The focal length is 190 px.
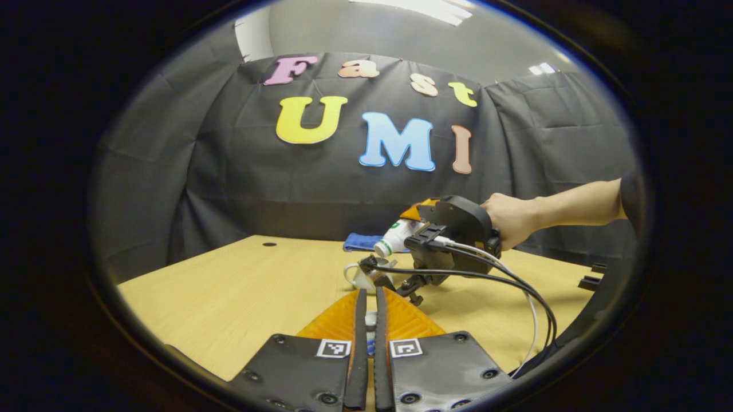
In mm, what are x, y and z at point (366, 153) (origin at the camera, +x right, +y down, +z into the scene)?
(-5, -316, 842)

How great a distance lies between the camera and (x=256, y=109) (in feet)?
2.34

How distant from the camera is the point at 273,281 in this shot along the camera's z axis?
0.37m

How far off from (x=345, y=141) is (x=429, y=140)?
0.45 m

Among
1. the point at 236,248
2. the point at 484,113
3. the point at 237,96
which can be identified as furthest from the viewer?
the point at 484,113

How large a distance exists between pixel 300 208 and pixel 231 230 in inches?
16.71

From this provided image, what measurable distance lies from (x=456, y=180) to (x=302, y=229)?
0.85 meters

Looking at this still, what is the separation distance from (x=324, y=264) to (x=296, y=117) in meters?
0.81

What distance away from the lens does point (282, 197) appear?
796mm

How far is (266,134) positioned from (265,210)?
43.9 centimetres

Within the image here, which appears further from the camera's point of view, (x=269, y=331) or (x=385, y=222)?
(x=385, y=222)

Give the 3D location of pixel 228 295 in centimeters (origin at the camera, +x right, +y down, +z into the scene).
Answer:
(-28.1, 19.4, 25.0)

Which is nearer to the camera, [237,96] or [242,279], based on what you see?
[242,279]

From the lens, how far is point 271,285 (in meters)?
0.34

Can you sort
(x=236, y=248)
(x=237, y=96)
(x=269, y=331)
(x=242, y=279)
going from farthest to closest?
(x=237, y=96) > (x=236, y=248) > (x=242, y=279) > (x=269, y=331)

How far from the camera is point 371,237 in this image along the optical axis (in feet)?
2.77

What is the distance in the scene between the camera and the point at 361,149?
2.750 feet

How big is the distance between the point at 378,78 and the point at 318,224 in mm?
1050

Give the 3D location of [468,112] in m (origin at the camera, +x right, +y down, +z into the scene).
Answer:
(0.665, -0.740, 0.901)

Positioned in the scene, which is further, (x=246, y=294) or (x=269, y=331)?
(x=246, y=294)

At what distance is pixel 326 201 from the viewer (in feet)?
2.73

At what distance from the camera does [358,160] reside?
0.84 m

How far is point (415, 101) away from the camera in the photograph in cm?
86.5
